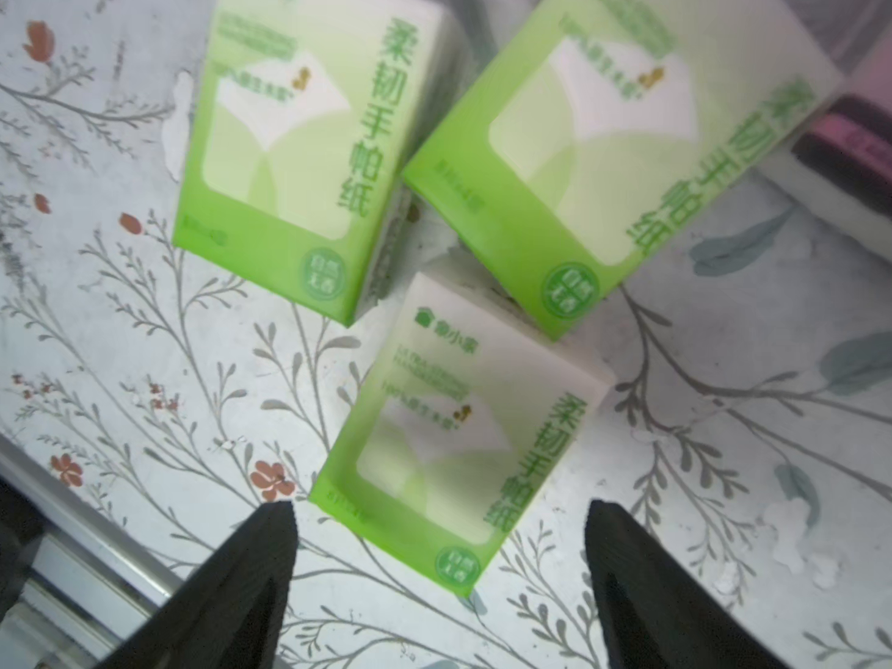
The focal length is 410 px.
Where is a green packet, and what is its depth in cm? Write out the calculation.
Pixel: (661, 69)
Edge pixels: (529, 18), (703, 207)
Apparent span = sqrt((703 - 529)**2 + (207 - 18)**2) = 257 px
Real span ~ 5.1 cm
Distance = focal length * real span / apparent span = 410 * 5.1 / 257 = 8.1 cm
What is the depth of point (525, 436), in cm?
10.0
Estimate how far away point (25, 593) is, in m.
0.188
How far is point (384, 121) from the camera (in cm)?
9.3
